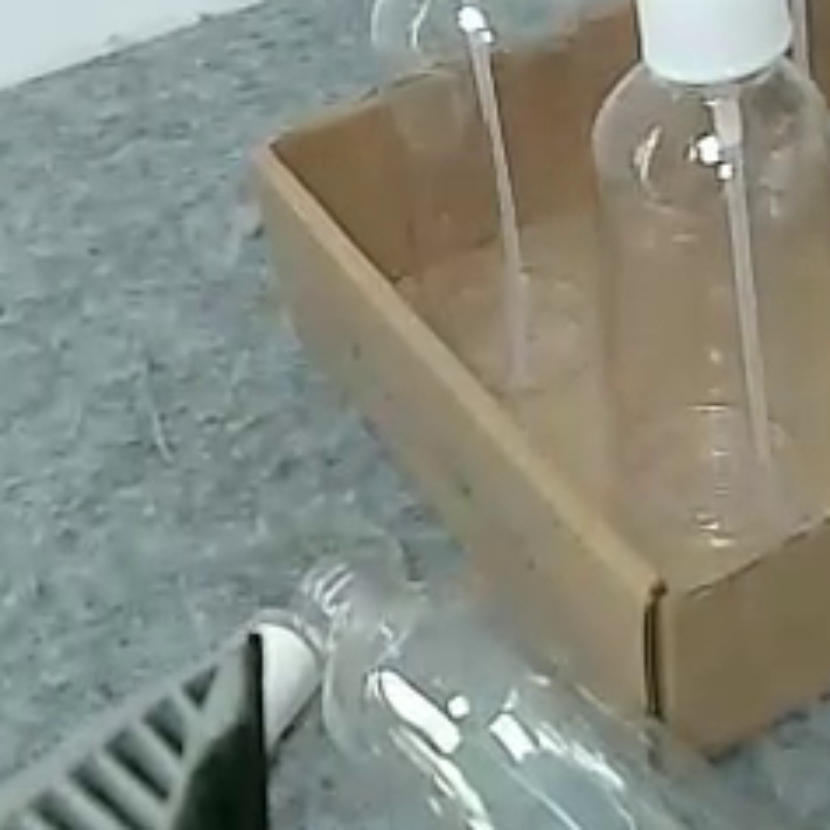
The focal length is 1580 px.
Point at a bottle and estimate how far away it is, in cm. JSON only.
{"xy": [478, 12], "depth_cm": 28.9}
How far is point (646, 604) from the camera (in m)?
0.234
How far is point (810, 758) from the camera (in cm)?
26.9
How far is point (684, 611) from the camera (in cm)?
23.8
